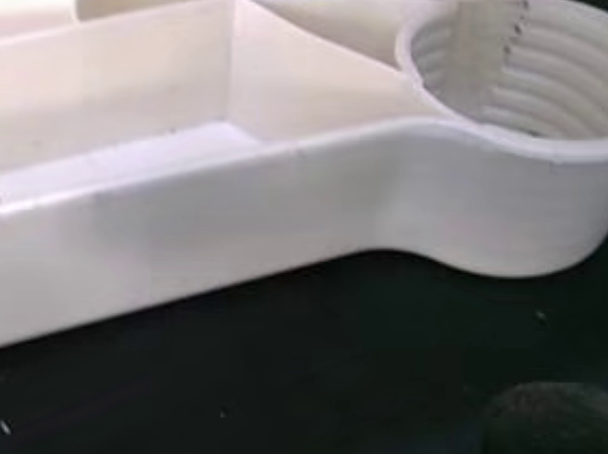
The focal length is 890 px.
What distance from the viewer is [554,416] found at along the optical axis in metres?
0.093

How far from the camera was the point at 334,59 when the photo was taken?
0.179m

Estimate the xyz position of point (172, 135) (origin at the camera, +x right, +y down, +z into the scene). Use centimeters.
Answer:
(-2.9, -2.0, 19.5)

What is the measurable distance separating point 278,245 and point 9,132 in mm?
59

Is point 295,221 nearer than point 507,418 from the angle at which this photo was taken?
No

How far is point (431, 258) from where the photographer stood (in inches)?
7.50

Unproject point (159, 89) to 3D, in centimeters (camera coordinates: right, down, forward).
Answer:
(-3.1, -2.9, 18.8)

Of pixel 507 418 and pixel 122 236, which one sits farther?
pixel 122 236

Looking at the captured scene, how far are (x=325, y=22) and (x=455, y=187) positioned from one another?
4.7 cm

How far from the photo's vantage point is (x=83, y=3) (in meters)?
0.193

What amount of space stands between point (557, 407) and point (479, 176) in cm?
8.7

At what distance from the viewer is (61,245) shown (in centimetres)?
15.1

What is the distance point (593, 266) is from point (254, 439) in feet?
0.273

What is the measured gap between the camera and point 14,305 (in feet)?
0.502

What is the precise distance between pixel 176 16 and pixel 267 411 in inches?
3.24

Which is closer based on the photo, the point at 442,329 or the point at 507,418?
the point at 507,418

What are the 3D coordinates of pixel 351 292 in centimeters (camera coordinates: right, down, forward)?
(0.9, 1.4, 18.2)

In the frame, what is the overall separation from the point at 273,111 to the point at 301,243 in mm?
33

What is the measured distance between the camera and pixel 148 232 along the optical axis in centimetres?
15.8

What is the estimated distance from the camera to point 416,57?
0.185m

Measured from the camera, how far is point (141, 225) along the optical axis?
15.7 cm
